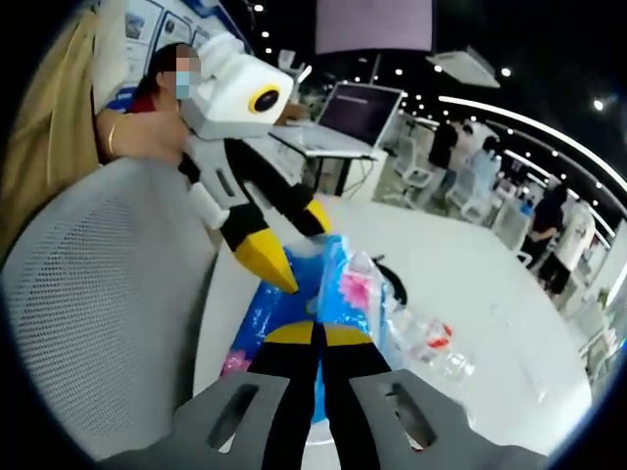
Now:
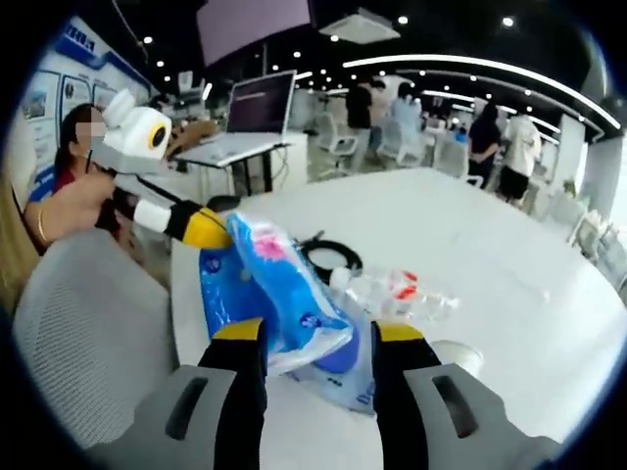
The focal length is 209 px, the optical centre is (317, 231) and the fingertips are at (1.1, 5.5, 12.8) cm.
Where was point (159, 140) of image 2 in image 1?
[266, 105]
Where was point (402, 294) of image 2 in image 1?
[434, 343]
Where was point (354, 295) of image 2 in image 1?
[392, 327]
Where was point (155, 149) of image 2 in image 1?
[259, 114]
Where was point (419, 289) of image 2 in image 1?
[450, 345]
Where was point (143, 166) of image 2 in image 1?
[238, 131]
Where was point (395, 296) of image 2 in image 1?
[428, 343]
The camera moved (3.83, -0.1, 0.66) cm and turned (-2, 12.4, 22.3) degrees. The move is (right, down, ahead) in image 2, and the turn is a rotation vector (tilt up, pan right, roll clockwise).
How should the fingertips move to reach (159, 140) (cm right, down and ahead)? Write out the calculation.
Match in image 1: (266, 105)
Lens distortion: too large to triangulate
Depth by eye ≈ 14.5 cm
Right of the camera ≈ -15.5 cm
Down from the camera ≈ -8.9 cm
Offset = (right, down, depth) − fingertips = (-15.5, -8.9, 14.5) − (1.1, 5.5, 12.8) = (-16.6, -14.4, 1.7) cm
Between the fingers? no
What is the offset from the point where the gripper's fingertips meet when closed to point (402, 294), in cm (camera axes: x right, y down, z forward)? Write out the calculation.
Match in image 1: (434, 343)
Lens distortion: too large to triangulate
Depth by eye ≈ 22.6 cm
Right of the camera ≈ 10.1 cm
Down from the camera ≈ 7.5 cm
Offset = (right, down, depth) − fingertips = (10.1, 7.5, 22.6) − (1.1, 5.5, 12.8) = (9.0, 2.0, 9.8) cm
Between the fingers? no
